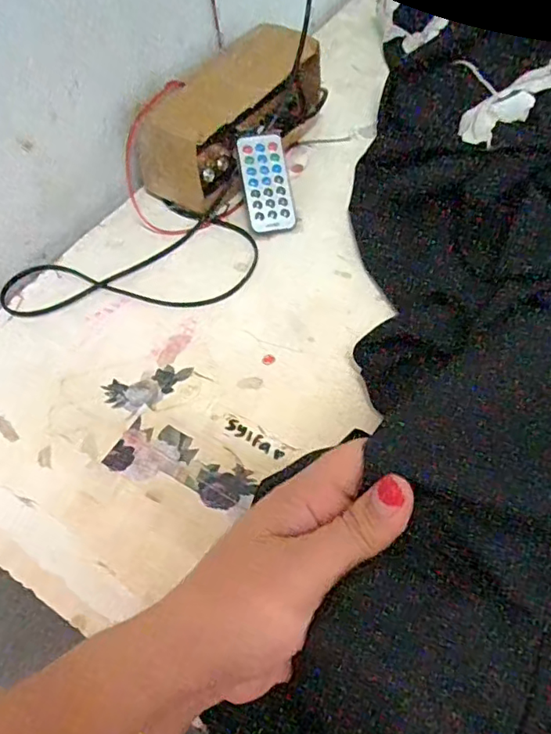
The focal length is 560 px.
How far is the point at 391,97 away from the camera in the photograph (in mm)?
532

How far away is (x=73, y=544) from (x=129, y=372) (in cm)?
12.4

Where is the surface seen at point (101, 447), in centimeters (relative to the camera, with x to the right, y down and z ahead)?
(-11.7, 5.4, 37.7)

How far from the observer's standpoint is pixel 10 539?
0.339 metres

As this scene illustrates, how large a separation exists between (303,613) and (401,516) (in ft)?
0.162

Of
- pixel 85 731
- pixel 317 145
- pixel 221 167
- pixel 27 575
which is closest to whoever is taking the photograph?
pixel 85 731

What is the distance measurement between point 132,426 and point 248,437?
0.080 metres

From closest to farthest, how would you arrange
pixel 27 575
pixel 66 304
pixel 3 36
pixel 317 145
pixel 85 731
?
pixel 85 731, pixel 27 575, pixel 3 36, pixel 66 304, pixel 317 145

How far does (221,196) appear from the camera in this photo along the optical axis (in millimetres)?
496

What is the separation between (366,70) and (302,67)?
0.137 m

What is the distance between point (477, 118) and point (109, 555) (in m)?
0.447

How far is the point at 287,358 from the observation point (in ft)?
1.333

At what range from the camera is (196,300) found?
1.447 feet

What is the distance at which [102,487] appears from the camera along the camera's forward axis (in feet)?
1.176

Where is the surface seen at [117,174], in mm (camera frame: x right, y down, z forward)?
(-141, -171, 496)

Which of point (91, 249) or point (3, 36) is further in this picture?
point (91, 249)

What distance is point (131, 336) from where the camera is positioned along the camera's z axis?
425mm

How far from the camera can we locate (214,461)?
0.364 meters

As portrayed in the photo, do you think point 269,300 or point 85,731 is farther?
point 269,300

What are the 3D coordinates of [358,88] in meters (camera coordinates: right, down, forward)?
(0.086, -0.289, 0.580)

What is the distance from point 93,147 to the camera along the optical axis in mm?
467

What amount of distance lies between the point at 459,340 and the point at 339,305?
0.334ft

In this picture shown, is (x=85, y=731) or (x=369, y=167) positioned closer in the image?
(x=85, y=731)
